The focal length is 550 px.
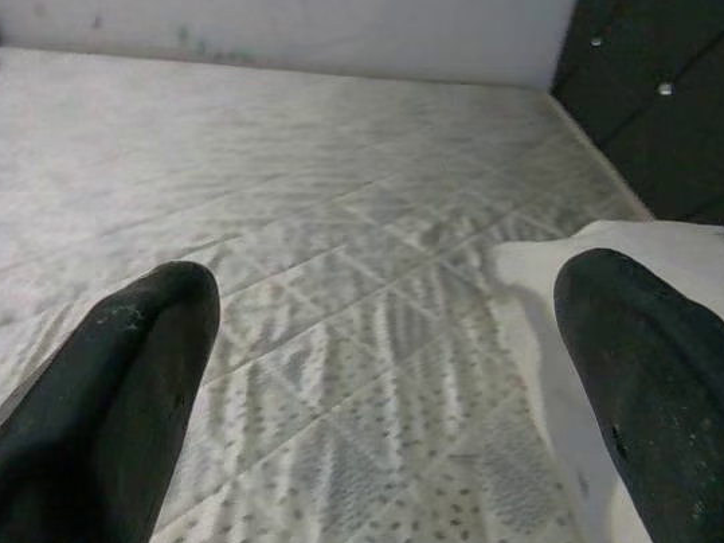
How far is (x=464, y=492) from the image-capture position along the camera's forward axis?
45.9cm

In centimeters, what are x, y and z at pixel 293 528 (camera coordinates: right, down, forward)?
(-5.2, 19.5, 42.0)

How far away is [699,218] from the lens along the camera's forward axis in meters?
0.733

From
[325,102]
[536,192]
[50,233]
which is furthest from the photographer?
[325,102]

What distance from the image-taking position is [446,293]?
2.136 ft

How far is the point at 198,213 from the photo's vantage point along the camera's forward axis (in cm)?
73.2

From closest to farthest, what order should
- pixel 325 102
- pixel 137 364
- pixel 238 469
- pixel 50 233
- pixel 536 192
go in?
pixel 137 364
pixel 238 469
pixel 50 233
pixel 536 192
pixel 325 102

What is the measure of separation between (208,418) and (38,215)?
405 millimetres

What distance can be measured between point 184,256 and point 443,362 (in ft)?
1.082

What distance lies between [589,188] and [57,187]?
800 mm

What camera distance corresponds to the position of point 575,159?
0.958m

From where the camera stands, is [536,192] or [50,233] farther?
[536,192]

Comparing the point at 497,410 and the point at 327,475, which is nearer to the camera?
the point at 327,475

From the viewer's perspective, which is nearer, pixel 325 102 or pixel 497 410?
pixel 497 410

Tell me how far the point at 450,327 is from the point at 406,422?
14.1 cm

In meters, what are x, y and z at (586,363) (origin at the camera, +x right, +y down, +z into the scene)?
(0.038, 0.015, 0.093)

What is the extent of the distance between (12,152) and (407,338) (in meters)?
0.670

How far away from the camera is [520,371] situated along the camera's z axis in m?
0.551

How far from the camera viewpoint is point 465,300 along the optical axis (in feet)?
2.119

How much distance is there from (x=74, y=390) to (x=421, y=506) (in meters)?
0.430

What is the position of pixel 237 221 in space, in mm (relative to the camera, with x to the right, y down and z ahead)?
(-166, -67, 726)

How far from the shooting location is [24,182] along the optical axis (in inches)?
29.80

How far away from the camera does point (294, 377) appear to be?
20.99 inches
